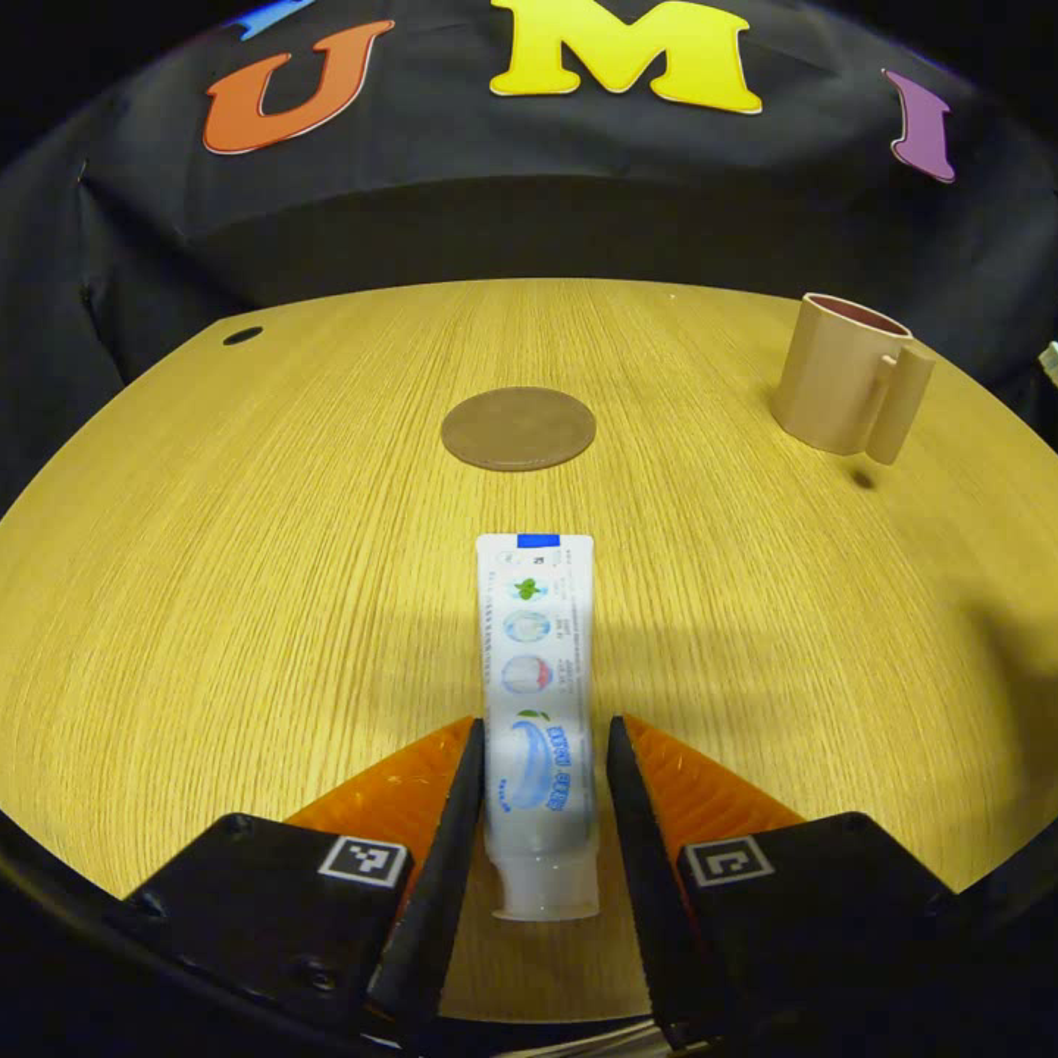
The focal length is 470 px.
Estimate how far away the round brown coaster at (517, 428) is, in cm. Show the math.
Actual size ≈ 9.0 cm
Edges: (441, 429), (595, 429)
Size in the image = 595 - 441 = 154 px
Depth = focal length * actual size / size in the image = 470 * 9.0 / 154 = 27.5 cm
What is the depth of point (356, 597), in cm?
18.3
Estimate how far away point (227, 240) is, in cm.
38.4
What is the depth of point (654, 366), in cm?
33.0
